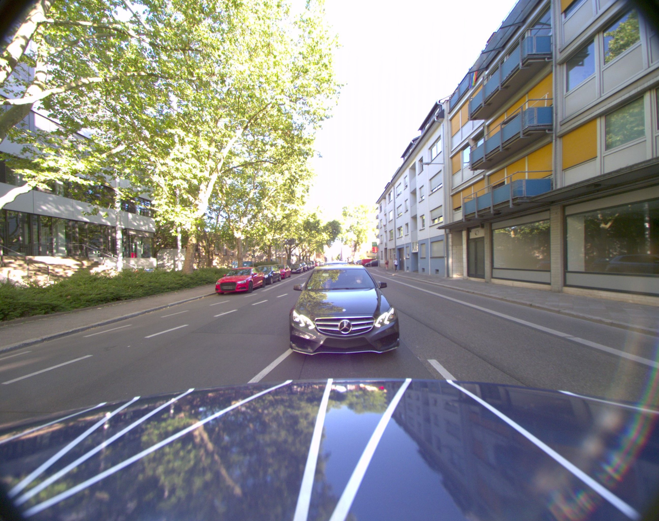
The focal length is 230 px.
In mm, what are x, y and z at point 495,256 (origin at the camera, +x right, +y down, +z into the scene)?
(9126, -370, 12784)

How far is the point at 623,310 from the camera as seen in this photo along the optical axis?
21.5ft

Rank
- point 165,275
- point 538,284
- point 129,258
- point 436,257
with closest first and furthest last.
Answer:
point 538,284 → point 165,275 → point 436,257 → point 129,258

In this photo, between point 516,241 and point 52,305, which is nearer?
point 52,305

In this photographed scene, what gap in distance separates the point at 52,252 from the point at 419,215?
102ft

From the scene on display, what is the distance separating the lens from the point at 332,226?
163ft

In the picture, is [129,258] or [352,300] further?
[129,258]

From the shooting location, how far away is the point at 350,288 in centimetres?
576

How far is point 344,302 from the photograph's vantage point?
4118 millimetres

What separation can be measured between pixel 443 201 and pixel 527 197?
9.41 meters

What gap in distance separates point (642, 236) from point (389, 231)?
82.2ft

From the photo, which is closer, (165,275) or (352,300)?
(352,300)

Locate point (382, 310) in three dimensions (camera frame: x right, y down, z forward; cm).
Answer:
(88, 82, 398)

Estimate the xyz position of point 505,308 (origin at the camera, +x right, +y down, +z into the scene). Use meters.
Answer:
(5.97, 1.56, 7.93)

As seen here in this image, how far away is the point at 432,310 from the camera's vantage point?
300 inches

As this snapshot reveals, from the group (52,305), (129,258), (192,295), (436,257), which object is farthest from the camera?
(129,258)

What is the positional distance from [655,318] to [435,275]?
1424cm

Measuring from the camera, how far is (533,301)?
27.4 feet

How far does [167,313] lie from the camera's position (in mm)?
8675

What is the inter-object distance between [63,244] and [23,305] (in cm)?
1872

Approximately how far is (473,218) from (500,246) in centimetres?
249

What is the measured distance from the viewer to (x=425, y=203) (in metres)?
21.6

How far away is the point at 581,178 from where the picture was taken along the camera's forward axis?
8.14m
